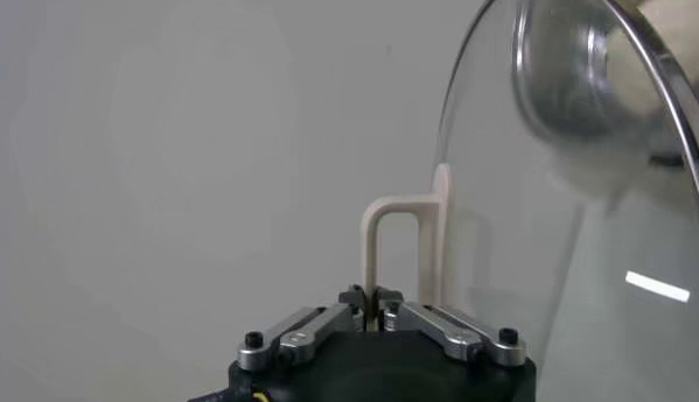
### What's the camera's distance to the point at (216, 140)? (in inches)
21.7 in

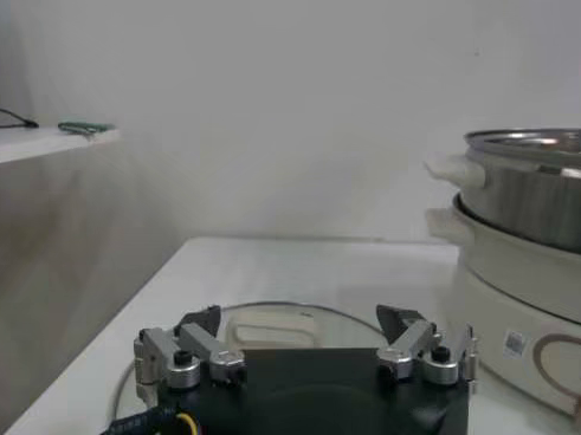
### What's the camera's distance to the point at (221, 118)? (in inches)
27.6 in

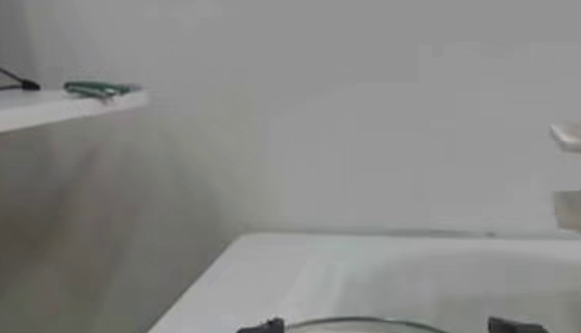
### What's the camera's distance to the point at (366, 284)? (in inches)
22.7 in

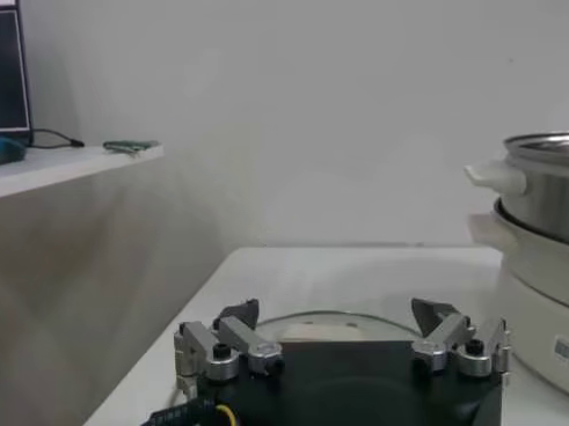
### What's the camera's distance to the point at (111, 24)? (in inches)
28.0 in

